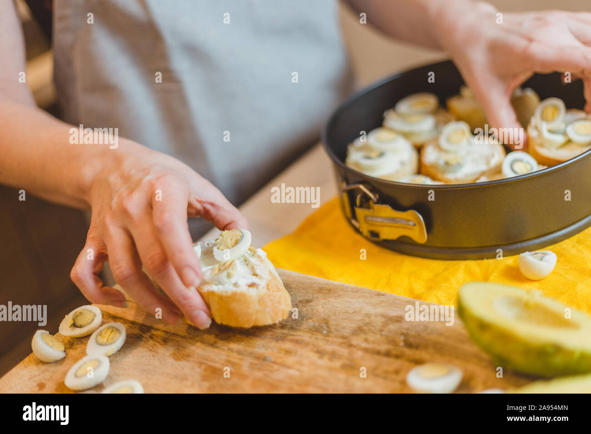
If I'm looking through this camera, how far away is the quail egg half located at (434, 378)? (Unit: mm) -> 359 mm
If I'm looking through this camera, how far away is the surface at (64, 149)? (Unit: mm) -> 454 mm
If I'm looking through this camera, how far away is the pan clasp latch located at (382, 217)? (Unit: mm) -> 451 mm
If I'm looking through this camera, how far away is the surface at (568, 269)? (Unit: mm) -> 425 mm
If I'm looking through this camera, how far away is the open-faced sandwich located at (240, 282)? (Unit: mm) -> 411 mm
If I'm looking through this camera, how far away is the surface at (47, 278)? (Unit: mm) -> 578 mm
